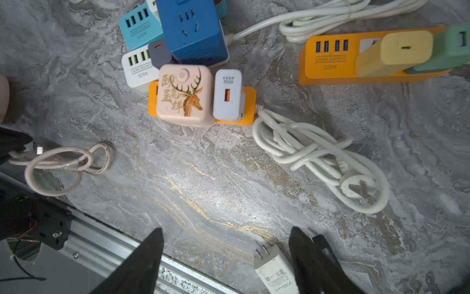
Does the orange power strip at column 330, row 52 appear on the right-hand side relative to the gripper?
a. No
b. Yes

b. Yes

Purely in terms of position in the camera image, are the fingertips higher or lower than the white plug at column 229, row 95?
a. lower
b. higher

a. lower

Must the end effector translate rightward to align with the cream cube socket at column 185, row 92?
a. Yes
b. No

b. No

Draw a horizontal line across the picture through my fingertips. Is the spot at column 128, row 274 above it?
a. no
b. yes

a. no

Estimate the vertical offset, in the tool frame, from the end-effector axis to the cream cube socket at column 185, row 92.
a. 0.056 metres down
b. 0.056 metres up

b. 0.056 metres up

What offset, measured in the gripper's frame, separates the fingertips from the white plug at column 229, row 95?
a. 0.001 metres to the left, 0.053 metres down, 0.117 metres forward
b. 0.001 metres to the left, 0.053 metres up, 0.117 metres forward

b. 0.001 metres to the left, 0.053 metres up, 0.117 metres forward

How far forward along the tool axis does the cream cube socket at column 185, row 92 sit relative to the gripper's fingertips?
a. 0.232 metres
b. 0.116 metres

b. 0.116 metres

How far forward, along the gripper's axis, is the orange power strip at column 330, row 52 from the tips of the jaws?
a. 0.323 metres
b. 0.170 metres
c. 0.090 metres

b. 0.170 metres

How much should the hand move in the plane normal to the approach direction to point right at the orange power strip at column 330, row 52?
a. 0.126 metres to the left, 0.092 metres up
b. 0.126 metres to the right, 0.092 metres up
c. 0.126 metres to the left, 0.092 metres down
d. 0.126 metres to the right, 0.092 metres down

b. 0.126 metres to the right, 0.092 metres up

